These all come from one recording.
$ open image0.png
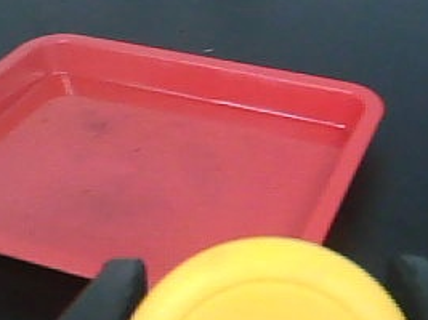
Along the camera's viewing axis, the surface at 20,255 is 50.2 cm out.
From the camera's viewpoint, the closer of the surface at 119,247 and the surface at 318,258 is the surface at 318,258.
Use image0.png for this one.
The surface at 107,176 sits 60.6 cm from the camera.
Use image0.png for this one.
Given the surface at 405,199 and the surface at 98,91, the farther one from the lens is the surface at 98,91.
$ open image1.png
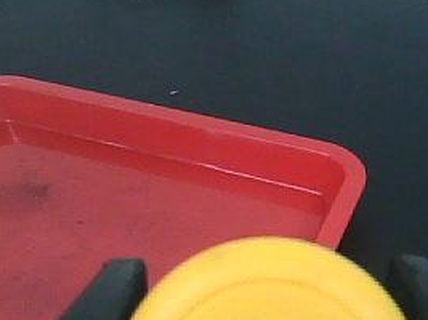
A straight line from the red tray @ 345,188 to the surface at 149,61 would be 27.5 cm long.
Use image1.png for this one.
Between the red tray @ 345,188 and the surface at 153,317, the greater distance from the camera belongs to the red tray @ 345,188.
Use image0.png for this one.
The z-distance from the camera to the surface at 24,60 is 70.8 cm.
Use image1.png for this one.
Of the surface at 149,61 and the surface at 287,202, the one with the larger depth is the surface at 149,61.
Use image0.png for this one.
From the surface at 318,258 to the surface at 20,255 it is 41.6 cm.
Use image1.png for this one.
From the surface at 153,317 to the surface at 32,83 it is 56.4 cm.
